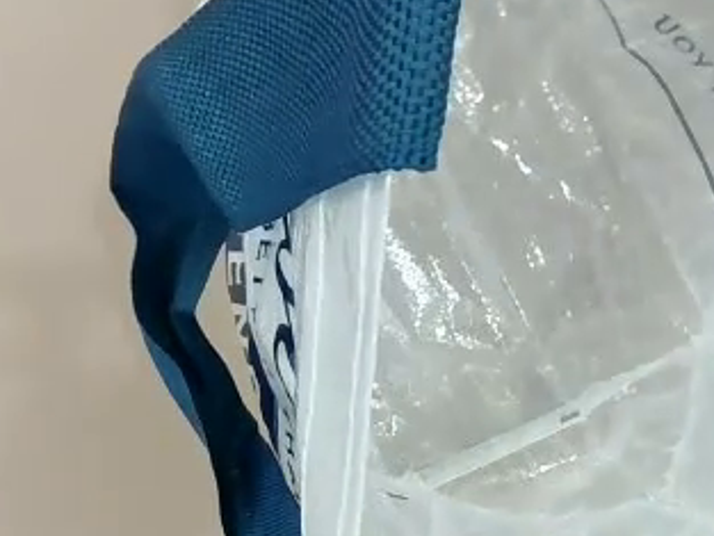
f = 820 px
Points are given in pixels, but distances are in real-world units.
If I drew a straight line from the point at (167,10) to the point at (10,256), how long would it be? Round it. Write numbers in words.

Fourteen centimetres

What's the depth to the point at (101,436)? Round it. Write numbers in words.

Thirty-eight centimetres

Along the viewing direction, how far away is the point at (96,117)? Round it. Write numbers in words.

Thirty-nine centimetres

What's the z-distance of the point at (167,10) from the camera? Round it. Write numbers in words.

Thirty-nine centimetres

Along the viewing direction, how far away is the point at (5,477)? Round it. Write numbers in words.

Thirty-seven centimetres

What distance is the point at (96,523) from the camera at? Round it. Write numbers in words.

Thirty-eight centimetres

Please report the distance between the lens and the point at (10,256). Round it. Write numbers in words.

Thirty-eight centimetres

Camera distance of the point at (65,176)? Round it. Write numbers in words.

Thirty-eight centimetres

